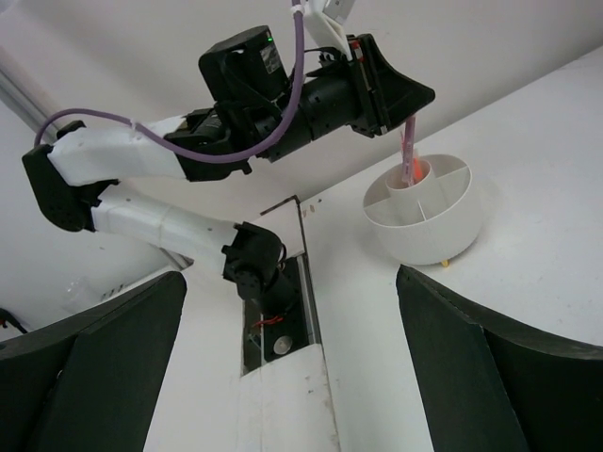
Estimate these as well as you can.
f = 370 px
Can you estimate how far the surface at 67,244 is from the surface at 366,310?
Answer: around 726 millimeters
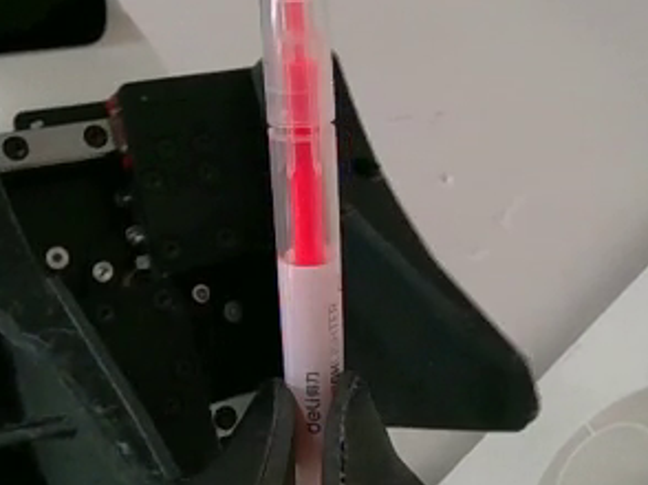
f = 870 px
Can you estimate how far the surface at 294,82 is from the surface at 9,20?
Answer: around 129 millimeters
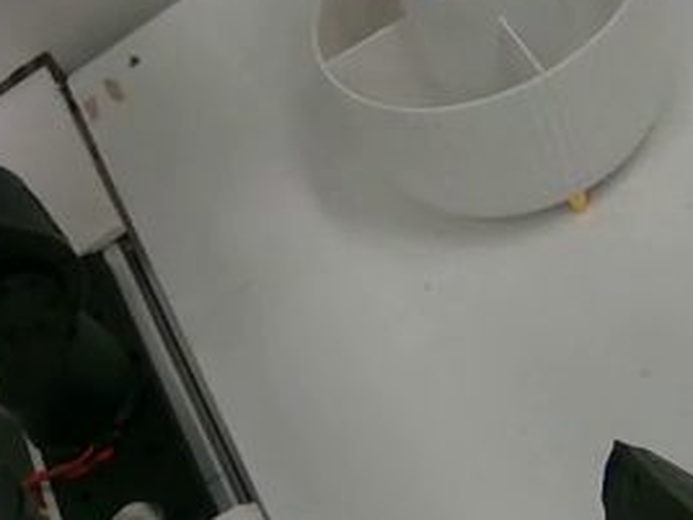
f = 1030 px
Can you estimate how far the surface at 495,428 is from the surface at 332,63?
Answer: around 171 millimeters
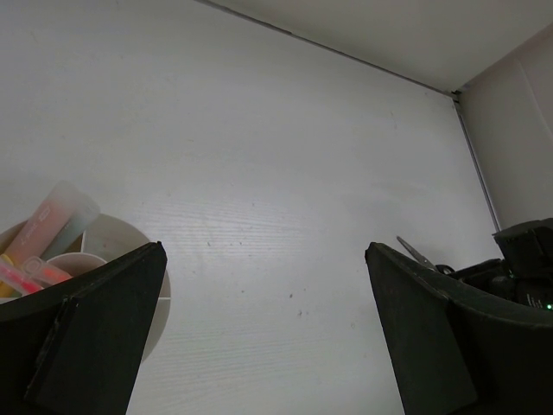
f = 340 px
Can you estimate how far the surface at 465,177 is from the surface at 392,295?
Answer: around 774 millimeters
